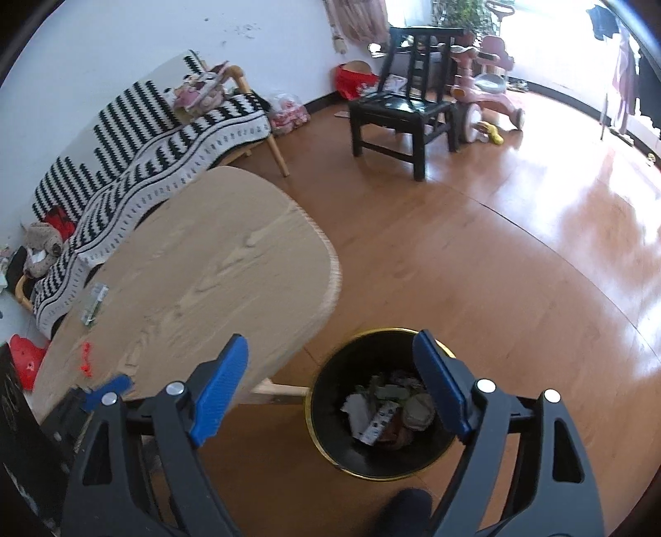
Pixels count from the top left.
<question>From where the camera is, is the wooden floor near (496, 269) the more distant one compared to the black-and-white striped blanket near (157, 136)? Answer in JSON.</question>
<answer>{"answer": false}</answer>
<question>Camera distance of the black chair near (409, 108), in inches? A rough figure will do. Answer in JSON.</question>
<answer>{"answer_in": 33}</answer>
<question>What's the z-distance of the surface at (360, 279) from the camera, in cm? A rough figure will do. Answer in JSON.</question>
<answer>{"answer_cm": 77}</answer>
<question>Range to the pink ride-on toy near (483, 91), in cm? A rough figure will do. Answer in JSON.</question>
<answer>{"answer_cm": 88}</answer>
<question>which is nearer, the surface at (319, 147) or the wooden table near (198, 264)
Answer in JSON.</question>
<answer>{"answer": "wooden table near (198, 264)"}</answer>
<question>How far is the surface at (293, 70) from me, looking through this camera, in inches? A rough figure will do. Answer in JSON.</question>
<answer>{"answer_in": 58}</answer>
